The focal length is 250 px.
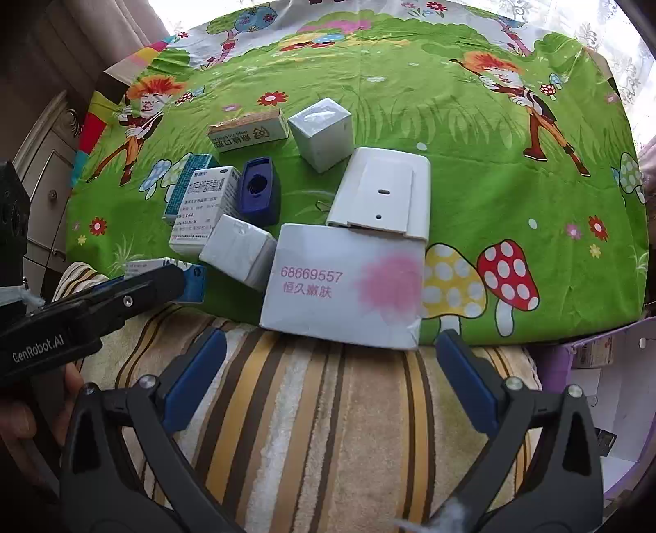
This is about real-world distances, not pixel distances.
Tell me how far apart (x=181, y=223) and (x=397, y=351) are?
0.173 meters

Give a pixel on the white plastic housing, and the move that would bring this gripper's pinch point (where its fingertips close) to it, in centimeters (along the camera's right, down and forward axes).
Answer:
(383, 193), offset (3.2, -7.6, 2.6)

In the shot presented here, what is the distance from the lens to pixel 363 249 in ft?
0.462

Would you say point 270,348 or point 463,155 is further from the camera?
point 463,155

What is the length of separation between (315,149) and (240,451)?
0.195m

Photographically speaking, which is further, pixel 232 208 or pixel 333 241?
pixel 232 208

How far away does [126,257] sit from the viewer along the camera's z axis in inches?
8.37

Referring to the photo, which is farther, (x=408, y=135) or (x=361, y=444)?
(x=408, y=135)

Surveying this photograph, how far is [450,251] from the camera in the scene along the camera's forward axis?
0.548 ft

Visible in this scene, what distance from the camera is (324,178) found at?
20.3 centimetres

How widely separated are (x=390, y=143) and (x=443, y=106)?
0.299 ft

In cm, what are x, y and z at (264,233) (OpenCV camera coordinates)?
(-4.0, -1.3, 14.5)

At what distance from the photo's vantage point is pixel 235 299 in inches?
7.04

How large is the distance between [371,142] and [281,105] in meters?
0.123

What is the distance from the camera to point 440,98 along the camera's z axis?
0.734ft

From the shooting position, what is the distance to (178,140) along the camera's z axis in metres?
0.265

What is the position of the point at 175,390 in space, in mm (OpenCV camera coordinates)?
(-52, 45, 63)

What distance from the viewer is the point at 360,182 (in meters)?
0.160
